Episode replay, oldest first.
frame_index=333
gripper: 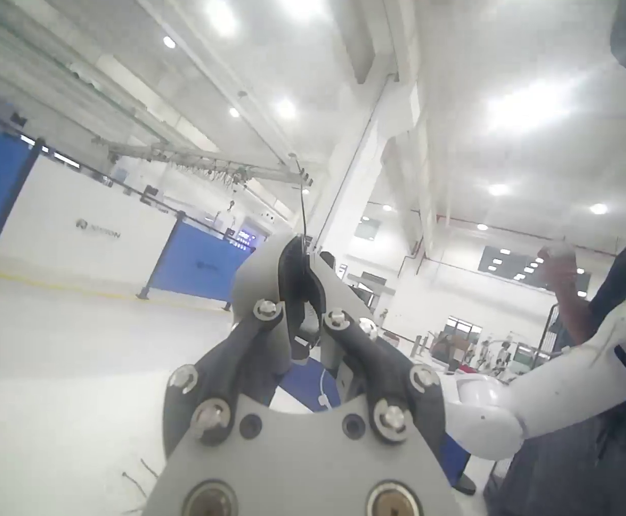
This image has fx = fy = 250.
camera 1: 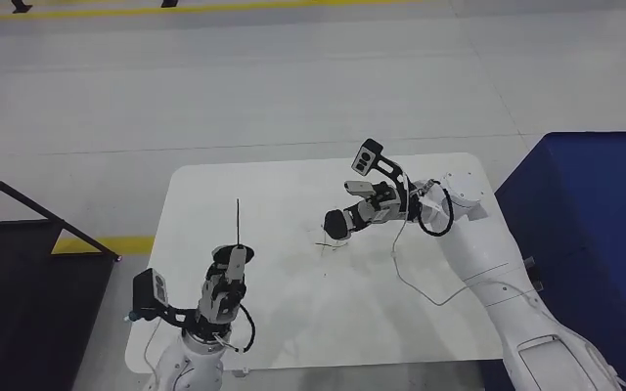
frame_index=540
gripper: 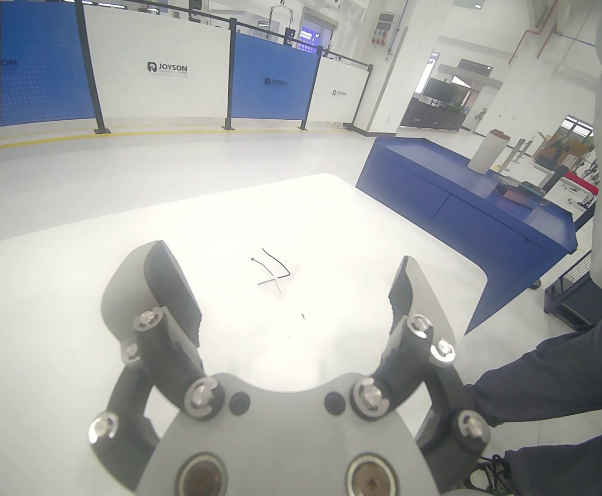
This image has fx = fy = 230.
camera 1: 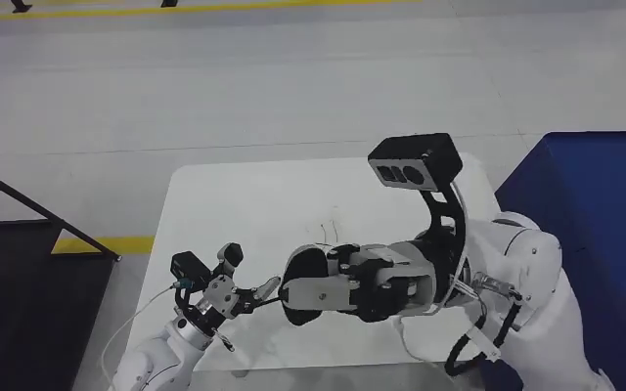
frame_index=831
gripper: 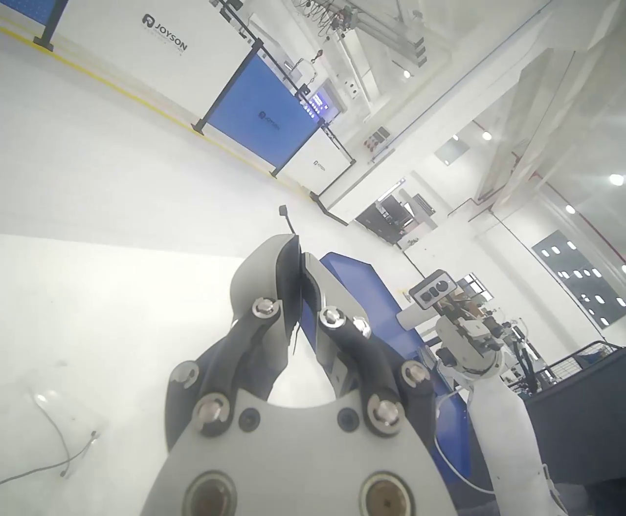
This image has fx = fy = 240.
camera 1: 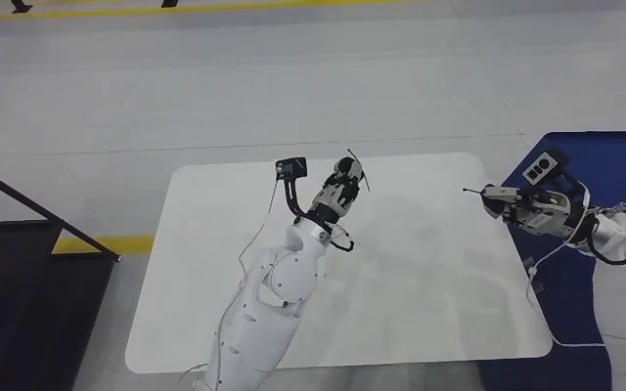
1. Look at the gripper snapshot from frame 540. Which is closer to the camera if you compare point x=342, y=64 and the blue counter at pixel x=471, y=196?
the blue counter at pixel x=471, y=196
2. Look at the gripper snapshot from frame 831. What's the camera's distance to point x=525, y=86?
roughly 4.25m
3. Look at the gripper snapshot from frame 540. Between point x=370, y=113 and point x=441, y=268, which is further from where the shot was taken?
point x=370, y=113
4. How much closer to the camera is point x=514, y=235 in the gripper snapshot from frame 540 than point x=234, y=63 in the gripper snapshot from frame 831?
1.82m
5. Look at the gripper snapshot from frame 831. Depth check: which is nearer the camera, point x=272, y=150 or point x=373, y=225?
point x=272, y=150
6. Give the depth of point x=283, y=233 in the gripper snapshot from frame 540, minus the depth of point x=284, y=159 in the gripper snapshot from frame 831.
-3.20m
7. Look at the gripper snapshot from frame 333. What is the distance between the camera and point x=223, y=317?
roughly 3.61m
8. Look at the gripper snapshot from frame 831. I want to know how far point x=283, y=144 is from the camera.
roughly 3.50m
